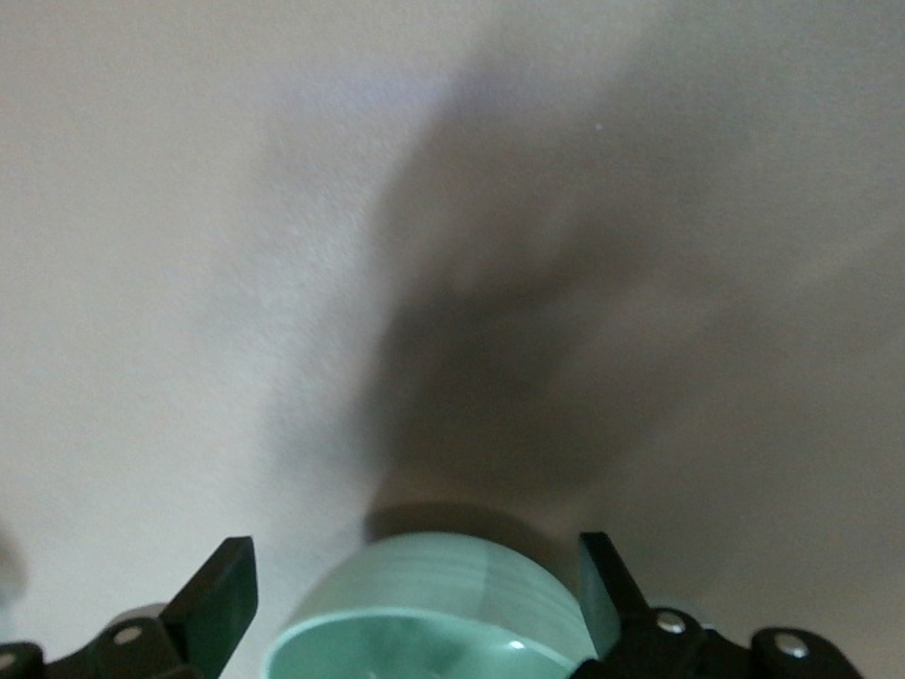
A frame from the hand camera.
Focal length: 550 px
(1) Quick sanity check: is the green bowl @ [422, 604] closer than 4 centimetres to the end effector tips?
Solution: yep
